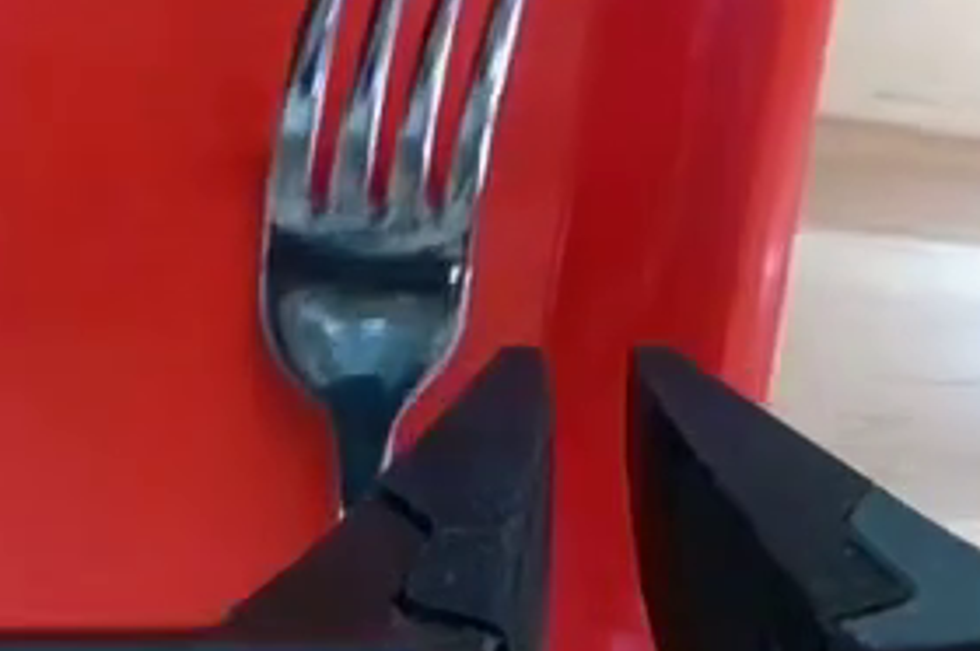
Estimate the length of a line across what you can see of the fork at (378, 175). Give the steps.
Physical span ≈ 2.5 cm
Endpoints: (276, 155), (478, 195)
Span in the image = √((478 − 276)² + (195 − 155)²) = 206 px
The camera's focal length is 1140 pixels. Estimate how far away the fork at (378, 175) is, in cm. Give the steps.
Distance from the camera = focal length × physical span / span in the image = 1140 × 2.5 / 206 = 13.8 cm
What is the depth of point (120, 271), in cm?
13.3
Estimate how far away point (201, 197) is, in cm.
13.5
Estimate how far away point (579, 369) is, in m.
0.14
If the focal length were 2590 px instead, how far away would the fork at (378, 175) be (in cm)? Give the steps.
Distance from the camera = focal length × physical span / span in the image = 2590 × 2.5 / 206 = 31.4 cm
